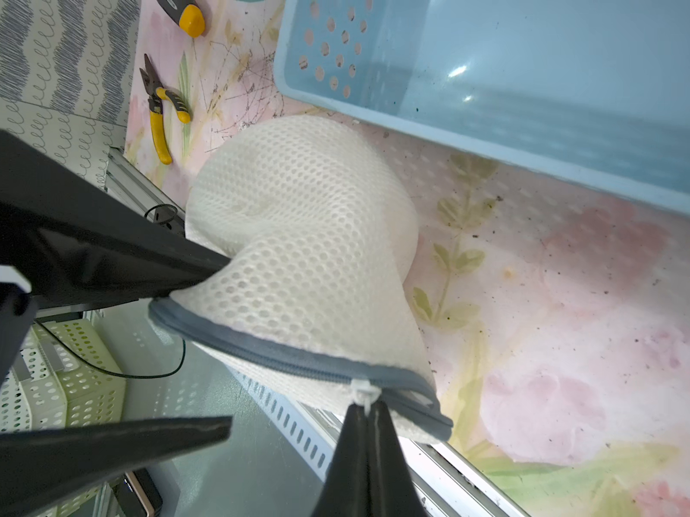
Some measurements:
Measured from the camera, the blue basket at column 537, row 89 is 6.9 inches away.
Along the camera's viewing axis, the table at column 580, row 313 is 6.8 inches out.
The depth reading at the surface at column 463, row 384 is 8.6 inches.
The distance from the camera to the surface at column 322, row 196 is 4.9 inches.
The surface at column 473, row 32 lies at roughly 7.6 inches from the camera.
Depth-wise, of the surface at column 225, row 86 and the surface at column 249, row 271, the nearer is the surface at column 249, row 271.
